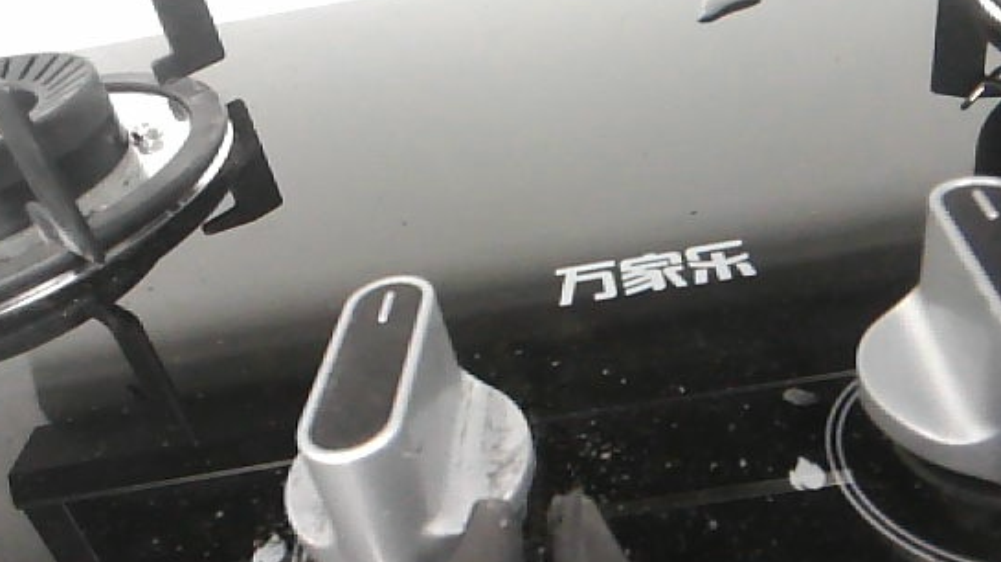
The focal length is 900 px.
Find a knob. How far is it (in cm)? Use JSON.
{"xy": [408, 439], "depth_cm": 13.7}
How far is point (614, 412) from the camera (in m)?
0.185
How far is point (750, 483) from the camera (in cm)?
16.3
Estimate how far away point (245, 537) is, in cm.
17.6
